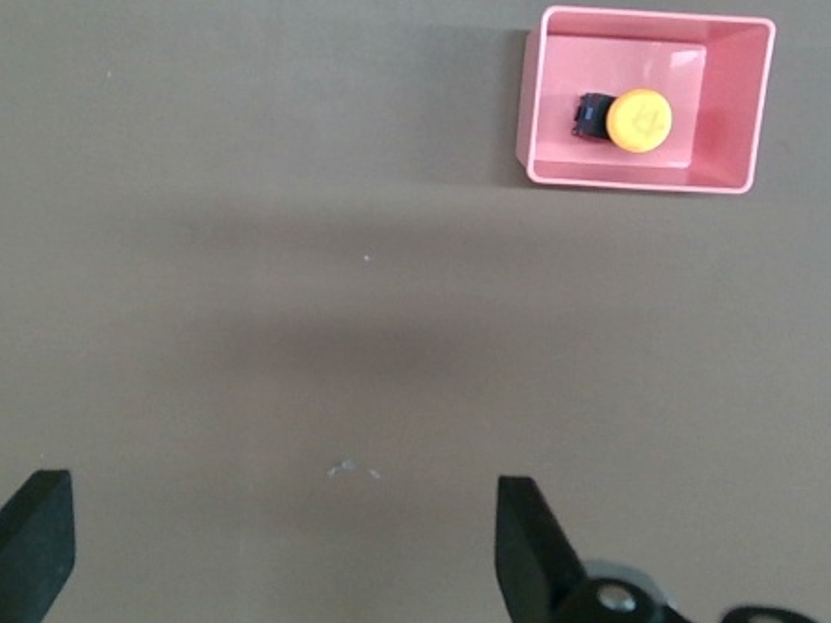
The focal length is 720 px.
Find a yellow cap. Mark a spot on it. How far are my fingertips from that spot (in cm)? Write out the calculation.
Where the fingertips would meet: at (292, 493), depth ≈ 16.4 cm
Yellow cap: at (638, 116), depth ≈ 43.8 cm
Ahead = object depth - fingertip depth = 43.8 - 16.4 = 27.4 cm
Right of the fingertips ≈ 19.4 cm
Down from the fingertips ≈ -13.0 cm
Distance = sqrt(ahead^2 + right^2 + down^2) = sqrt(27.4^2 + 19.4^2 + (-13.0)^2) = 36.0 cm
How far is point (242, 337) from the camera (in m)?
0.553
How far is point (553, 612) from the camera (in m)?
0.111
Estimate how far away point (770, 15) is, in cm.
50.4
